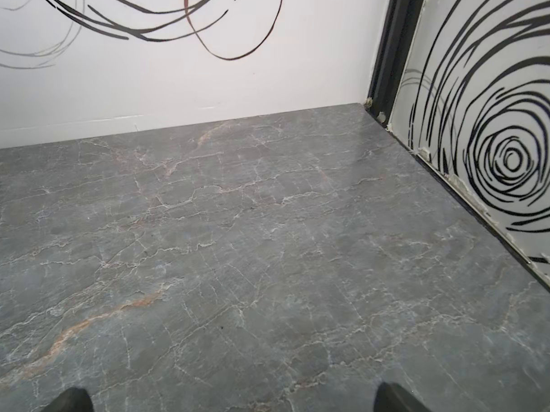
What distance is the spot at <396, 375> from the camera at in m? 0.188
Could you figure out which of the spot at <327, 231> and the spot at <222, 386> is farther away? spot at <327, 231>
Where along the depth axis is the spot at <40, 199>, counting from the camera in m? 0.298
